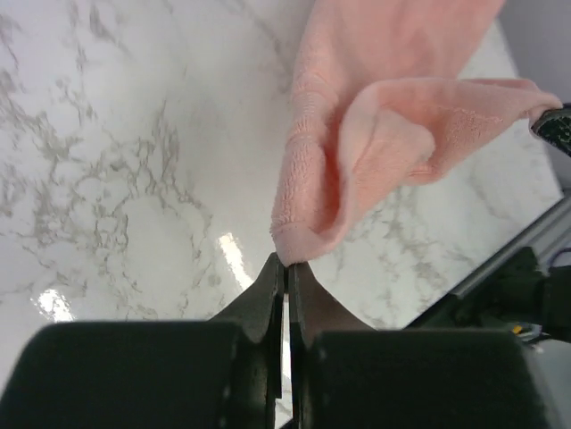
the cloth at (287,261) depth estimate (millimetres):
129
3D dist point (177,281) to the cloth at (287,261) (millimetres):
232
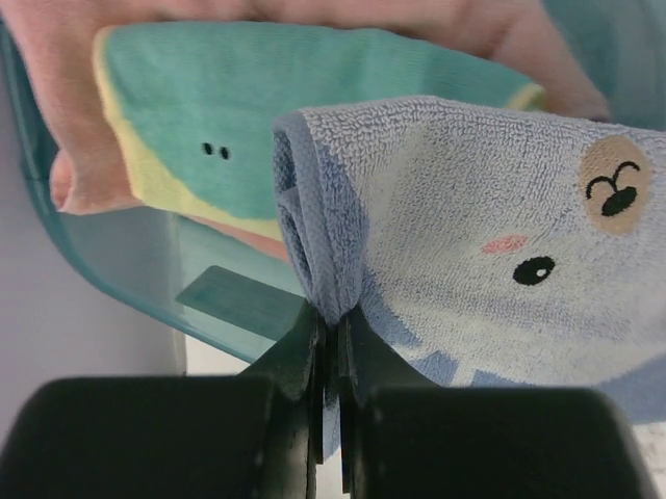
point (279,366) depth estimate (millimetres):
83
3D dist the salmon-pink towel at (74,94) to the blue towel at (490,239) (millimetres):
242
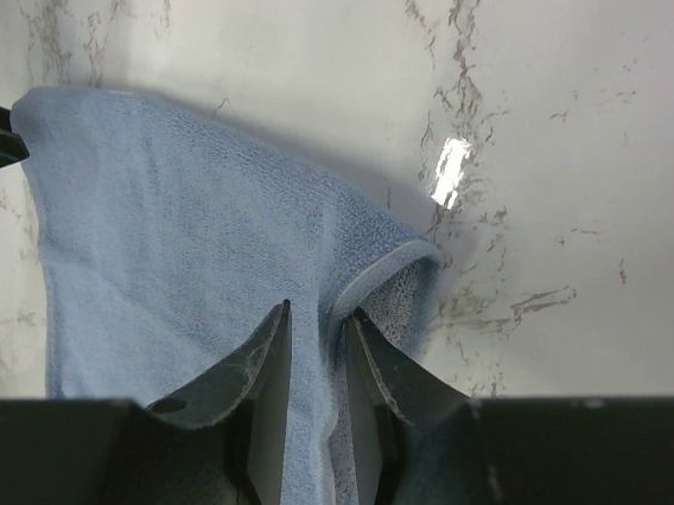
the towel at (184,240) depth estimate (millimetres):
216
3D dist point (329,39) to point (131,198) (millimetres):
135
